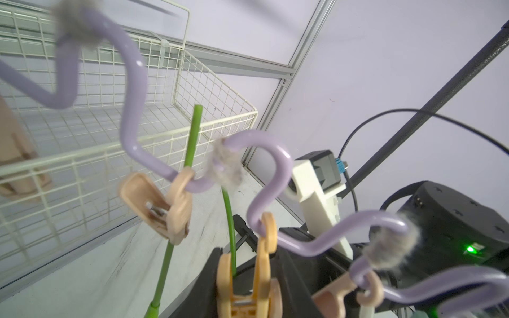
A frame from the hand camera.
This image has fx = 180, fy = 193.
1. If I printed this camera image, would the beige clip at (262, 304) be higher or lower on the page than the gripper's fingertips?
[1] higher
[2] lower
2
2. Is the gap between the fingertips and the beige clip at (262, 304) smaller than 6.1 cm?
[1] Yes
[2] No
1
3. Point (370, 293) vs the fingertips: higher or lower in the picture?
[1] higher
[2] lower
2
